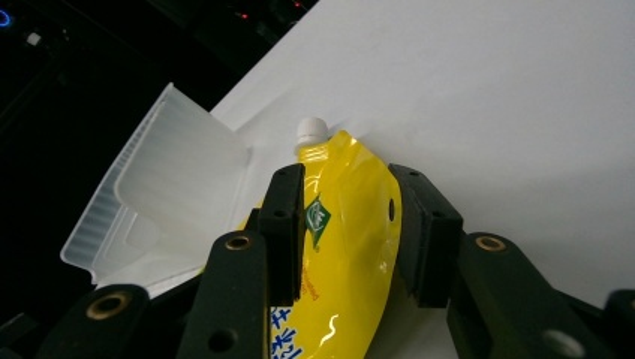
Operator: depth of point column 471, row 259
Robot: 0.065 meters
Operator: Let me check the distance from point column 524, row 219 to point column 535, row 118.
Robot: 0.039 meters
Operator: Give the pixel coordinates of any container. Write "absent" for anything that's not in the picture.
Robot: column 171, row 166
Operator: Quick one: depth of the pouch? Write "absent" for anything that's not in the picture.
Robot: 0.103 meters
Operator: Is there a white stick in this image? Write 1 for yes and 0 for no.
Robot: 0
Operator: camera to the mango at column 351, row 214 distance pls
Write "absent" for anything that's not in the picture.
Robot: absent
